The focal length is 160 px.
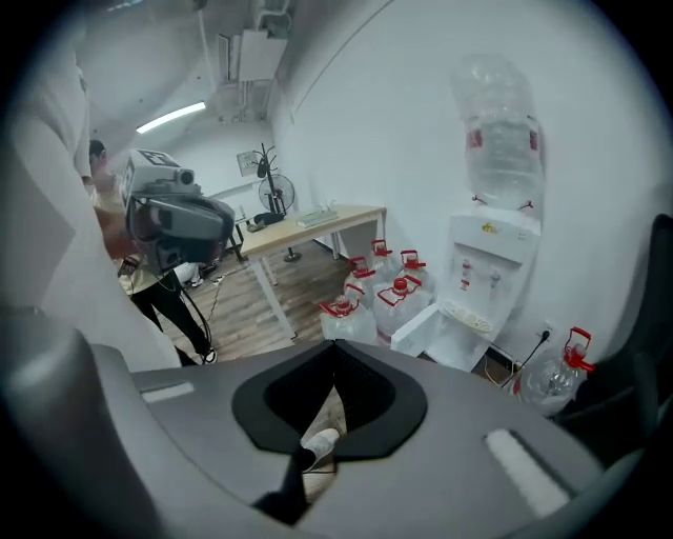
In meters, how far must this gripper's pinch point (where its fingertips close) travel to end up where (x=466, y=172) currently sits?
0.698

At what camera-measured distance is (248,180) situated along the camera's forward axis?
3289 millimetres

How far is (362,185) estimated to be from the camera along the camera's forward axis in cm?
123.7

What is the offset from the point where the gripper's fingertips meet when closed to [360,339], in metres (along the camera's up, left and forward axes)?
(-0.283, -0.114, 0.561)

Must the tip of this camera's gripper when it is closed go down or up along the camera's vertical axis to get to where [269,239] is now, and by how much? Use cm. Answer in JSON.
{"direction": "up", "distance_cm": 19.6}

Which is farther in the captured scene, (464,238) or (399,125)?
(399,125)

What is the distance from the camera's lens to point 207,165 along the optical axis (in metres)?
2.703

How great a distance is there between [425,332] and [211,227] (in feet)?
2.885

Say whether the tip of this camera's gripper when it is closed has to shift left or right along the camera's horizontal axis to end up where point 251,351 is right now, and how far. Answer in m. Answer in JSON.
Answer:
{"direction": "left", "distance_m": 0.655}

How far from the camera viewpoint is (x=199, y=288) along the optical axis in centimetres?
216.7

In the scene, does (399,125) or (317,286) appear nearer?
(399,125)

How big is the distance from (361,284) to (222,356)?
4.182 ft

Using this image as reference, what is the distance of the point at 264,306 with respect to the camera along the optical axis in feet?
5.071

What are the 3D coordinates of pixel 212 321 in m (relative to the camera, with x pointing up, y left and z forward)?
(-0.632, 1.353, 1.441)

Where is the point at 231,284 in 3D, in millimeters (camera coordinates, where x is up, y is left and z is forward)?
(-303, 1531, 2090)

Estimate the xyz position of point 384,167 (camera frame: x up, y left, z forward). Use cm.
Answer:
(66.2, -33.1, 97.6)

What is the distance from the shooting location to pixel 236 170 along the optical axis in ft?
10.036

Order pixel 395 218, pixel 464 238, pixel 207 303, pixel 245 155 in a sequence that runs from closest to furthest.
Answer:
pixel 464 238
pixel 395 218
pixel 207 303
pixel 245 155

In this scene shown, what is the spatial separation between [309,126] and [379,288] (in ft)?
6.785

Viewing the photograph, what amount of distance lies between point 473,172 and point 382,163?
0.715 metres

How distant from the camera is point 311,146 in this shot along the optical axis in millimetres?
1725

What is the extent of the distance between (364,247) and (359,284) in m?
0.751

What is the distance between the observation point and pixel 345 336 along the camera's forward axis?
0.658 meters

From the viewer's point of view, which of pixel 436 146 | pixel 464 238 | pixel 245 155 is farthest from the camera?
pixel 245 155

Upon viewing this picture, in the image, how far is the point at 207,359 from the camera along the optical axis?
3.210 feet

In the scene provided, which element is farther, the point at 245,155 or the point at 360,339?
the point at 245,155

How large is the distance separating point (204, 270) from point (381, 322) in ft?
11.688
